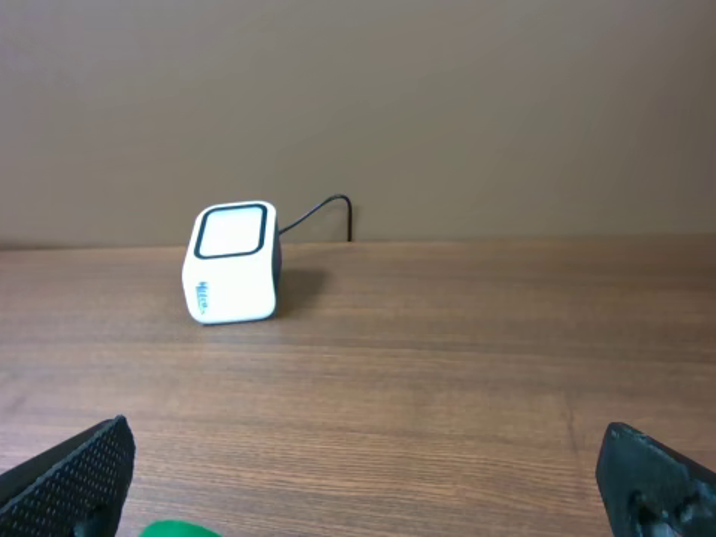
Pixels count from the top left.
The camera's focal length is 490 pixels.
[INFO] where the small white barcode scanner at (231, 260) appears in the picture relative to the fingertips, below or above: above
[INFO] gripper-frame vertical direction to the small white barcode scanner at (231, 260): down
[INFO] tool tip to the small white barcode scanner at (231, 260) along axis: 35.9 cm
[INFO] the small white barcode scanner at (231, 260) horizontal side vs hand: left
